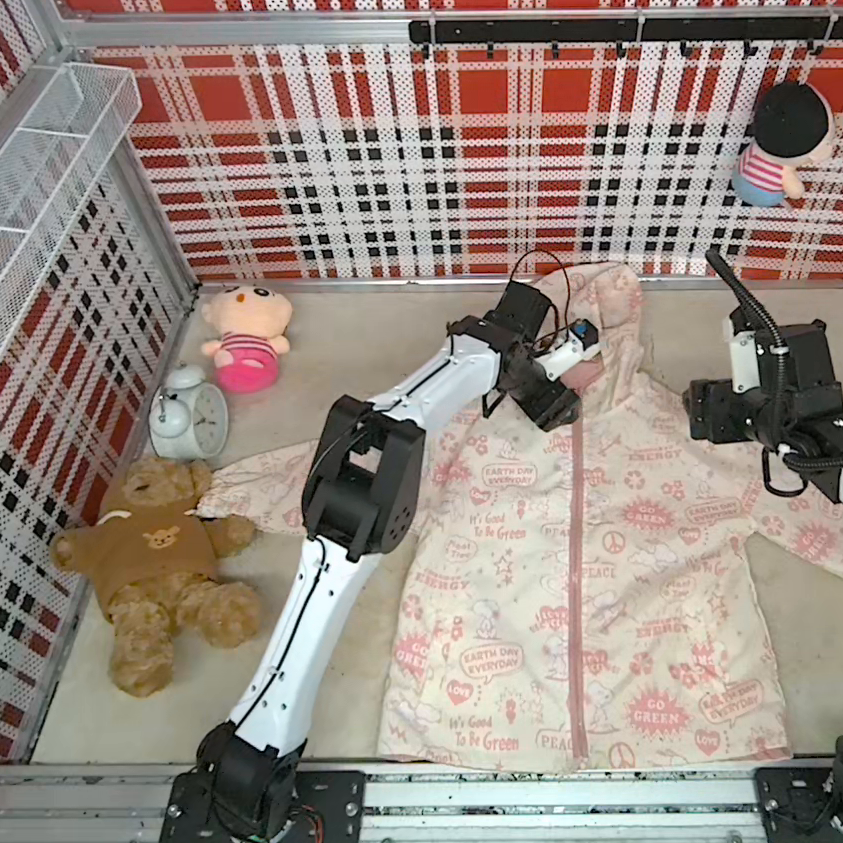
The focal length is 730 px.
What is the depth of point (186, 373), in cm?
96.5
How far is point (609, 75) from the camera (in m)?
0.996
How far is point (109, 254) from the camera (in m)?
1.066
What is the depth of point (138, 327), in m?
1.139
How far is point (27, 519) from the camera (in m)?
0.873
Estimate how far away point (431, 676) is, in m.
0.829
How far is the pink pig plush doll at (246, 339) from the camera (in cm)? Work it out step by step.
Real span: about 16.4 cm
Edges: (246, 285), (246, 393)
Apparent span = 393 - 285 = 108 px
Distance from the camera = focal length * real span / apparent span = 730 * 16.4 / 108 = 110.9 cm
